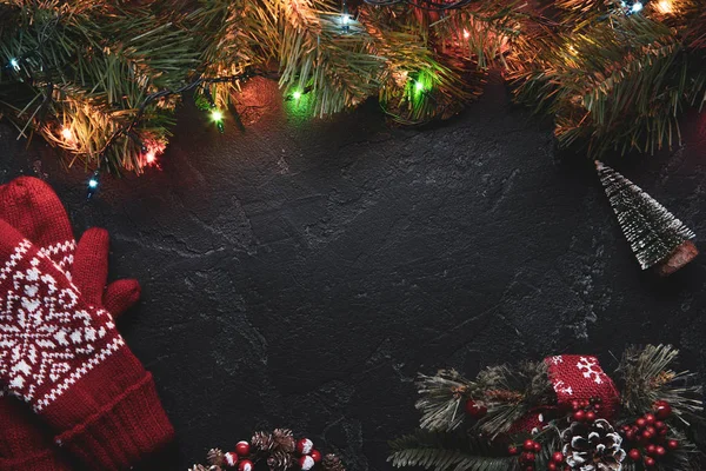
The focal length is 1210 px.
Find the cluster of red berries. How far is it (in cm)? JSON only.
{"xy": [650, 436], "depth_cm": 94.6}
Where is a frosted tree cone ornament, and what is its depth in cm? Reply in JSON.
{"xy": [647, 225], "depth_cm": 104.9}
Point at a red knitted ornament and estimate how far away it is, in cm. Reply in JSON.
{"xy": [583, 382], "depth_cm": 99.0}
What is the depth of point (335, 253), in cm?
110.8
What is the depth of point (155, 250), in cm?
111.7
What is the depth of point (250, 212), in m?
1.11
